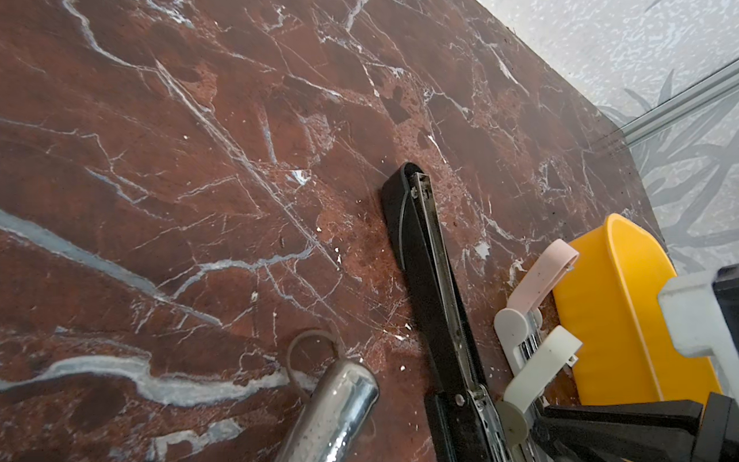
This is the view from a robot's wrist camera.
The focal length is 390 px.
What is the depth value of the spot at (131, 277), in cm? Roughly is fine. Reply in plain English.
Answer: The estimated depth of the spot at (131, 277) from the camera is 16 cm.
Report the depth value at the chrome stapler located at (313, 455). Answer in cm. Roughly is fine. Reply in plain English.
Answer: The estimated depth of the chrome stapler located at (313, 455) from the camera is 14 cm.
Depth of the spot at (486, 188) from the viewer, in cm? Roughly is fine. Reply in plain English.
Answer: Relative to the camera, the spot at (486, 188) sits at a depth of 38 cm.
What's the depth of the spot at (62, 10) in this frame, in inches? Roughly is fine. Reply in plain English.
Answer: The range from the camera to the spot at (62, 10) is 7 in.
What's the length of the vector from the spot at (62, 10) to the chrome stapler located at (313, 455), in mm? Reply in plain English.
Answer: Taking depth into account, the spot at (62, 10) and the chrome stapler located at (313, 455) are 220 mm apart.
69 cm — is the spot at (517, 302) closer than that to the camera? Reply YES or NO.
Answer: YES.
